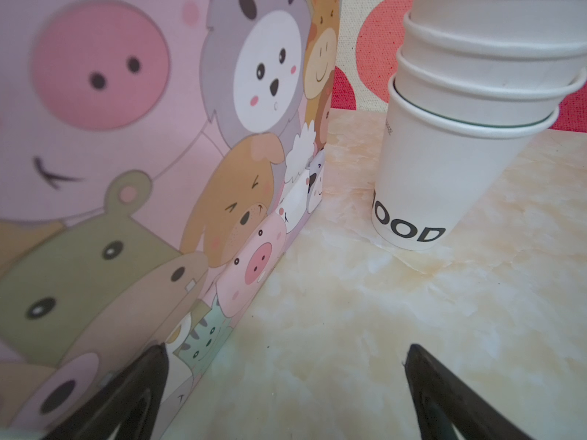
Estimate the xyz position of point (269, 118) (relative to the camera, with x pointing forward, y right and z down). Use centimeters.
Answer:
(10.8, -1.1, -4.2)

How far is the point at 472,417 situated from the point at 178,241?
3.79 inches

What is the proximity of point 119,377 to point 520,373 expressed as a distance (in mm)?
210

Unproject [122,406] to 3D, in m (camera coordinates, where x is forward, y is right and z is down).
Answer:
(0.070, -0.049, 0.050)

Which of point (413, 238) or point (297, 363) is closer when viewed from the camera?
point (297, 363)

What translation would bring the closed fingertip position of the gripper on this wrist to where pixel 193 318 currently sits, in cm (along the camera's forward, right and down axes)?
(2.0, -4.3, -0.6)

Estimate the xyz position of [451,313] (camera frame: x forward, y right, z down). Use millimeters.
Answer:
(178, 110, 61)

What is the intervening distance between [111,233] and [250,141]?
5.9 cm

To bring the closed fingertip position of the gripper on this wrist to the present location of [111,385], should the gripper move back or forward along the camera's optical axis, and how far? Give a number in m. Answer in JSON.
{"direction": "back", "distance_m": 0.024}

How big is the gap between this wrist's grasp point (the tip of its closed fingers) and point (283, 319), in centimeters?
8.1

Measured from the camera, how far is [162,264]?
83 millimetres

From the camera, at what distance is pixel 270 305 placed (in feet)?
0.59

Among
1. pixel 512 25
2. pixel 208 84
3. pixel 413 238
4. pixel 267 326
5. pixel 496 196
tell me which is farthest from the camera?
pixel 496 196

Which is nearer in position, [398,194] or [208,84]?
[208,84]

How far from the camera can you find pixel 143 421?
8.1cm

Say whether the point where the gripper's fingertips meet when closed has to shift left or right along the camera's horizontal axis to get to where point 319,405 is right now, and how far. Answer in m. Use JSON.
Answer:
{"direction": "right", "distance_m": 0.019}

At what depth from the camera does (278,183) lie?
0.14 metres

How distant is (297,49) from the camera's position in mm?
109

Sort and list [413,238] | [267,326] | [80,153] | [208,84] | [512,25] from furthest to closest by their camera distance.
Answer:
[413,238] > [267,326] > [512,25] > [208,84] > [80,153]

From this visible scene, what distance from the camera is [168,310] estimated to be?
3.75 inches

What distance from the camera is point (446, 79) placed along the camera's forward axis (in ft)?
0.39

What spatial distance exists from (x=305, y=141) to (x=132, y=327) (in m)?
0.13

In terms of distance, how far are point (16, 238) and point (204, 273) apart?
0.218 ft

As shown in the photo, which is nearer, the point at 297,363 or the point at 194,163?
the point at 194,163

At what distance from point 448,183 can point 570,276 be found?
0.461 ft

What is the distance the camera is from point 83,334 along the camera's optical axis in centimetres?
6.6

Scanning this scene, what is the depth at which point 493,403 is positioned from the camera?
0.14 m
